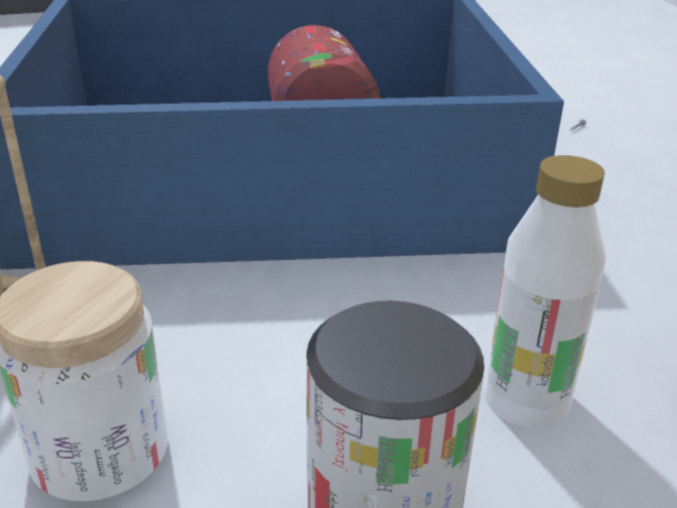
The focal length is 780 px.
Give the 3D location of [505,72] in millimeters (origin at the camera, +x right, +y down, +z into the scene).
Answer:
(131, -143, 617)

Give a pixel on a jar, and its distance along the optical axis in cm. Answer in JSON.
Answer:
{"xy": [82, 379], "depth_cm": 34.3}

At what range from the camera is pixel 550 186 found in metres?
0.375

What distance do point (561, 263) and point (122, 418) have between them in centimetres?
22.4

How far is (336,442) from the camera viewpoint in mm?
315

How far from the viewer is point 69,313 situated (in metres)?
0.351

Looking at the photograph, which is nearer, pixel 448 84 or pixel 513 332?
pixel 513 332

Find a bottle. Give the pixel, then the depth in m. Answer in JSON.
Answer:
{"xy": [547, 296], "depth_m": 0.393}

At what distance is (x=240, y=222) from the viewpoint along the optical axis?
0.559 metres

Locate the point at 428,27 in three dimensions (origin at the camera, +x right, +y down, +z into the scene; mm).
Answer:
(90, -227, 788)

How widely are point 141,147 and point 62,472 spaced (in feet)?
0.760

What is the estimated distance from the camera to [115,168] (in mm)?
528

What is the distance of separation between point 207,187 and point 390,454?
289 millimetres

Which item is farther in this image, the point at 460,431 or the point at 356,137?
the point at 356,137

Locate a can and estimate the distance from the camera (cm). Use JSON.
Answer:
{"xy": [391, 407], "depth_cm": 29.7}

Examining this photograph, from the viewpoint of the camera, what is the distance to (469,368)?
315 mm

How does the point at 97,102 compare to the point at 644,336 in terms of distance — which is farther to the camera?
the point at 97,102

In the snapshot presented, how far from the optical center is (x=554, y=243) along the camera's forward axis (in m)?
0.382

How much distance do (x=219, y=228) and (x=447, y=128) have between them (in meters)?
0.176

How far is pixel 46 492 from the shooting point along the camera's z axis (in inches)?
15.20
